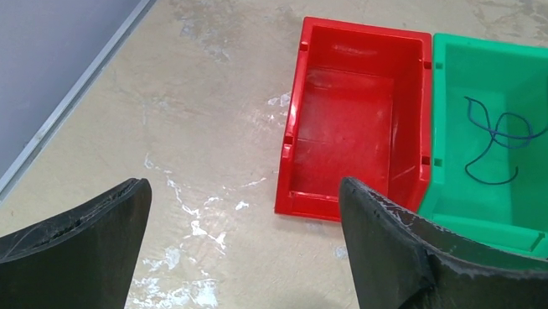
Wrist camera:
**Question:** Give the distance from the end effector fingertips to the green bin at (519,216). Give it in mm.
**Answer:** Roughly 319 mm

